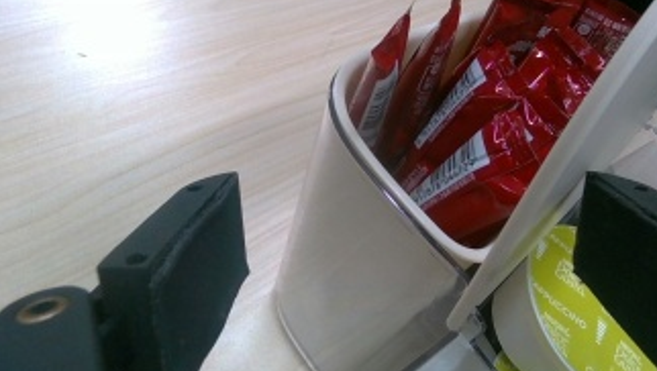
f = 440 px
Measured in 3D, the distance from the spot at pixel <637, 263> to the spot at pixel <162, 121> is 26.8 cm.
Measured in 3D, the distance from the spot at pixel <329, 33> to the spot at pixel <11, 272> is 28.5 cm.
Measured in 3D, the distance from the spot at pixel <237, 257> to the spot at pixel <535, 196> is 6.0 cm.
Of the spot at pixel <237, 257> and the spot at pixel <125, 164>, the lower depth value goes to the spot at pixel <237, 257>.
